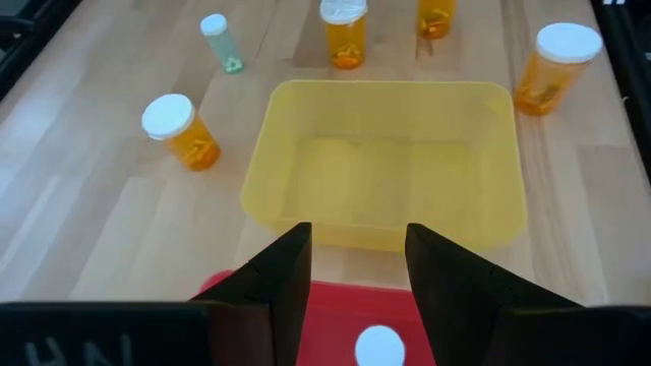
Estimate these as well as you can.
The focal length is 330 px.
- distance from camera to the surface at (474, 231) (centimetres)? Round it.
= 26
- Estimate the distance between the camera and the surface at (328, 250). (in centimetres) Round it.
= 27
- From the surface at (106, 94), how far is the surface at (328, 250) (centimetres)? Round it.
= 35
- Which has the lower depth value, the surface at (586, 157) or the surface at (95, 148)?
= surface at (586, 157)
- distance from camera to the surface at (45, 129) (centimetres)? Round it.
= 39
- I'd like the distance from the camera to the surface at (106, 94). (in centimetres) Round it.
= 41
